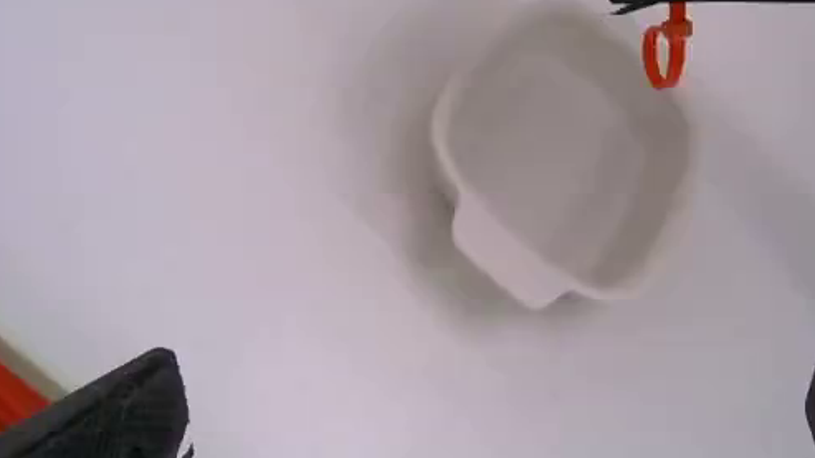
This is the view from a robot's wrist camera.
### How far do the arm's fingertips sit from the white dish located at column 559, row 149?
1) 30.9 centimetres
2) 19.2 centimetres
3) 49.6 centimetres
1

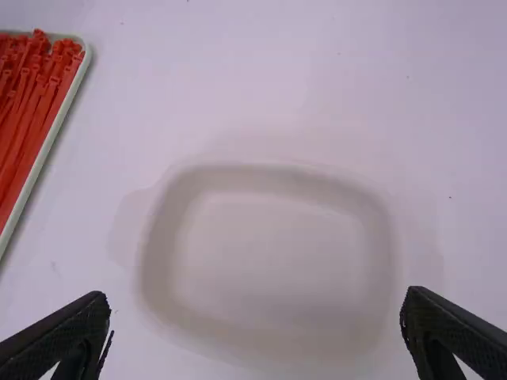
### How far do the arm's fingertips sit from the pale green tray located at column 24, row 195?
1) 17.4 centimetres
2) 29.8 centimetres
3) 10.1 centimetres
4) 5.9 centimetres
2

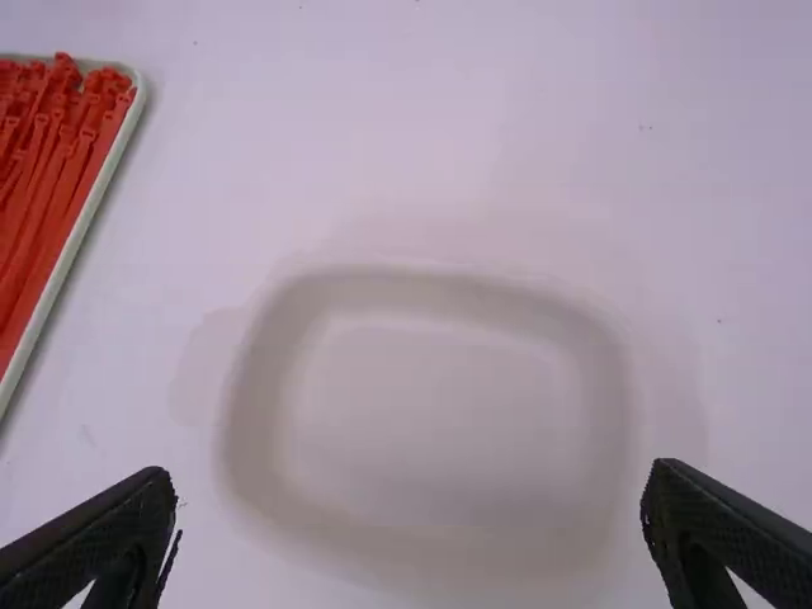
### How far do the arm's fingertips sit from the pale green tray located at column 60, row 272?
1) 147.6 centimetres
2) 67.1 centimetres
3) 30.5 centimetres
3

